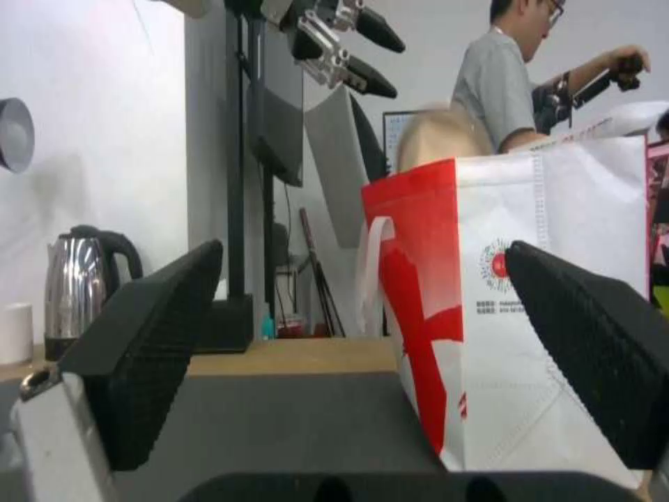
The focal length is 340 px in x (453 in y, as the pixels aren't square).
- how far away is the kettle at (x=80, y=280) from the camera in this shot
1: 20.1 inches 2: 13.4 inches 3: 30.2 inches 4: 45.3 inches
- 3
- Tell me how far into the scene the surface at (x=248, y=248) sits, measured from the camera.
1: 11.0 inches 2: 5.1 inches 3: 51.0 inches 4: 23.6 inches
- 3
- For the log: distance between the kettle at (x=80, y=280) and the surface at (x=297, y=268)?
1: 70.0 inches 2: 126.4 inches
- 1
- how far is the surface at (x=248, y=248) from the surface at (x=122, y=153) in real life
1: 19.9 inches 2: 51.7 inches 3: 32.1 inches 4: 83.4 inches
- 1
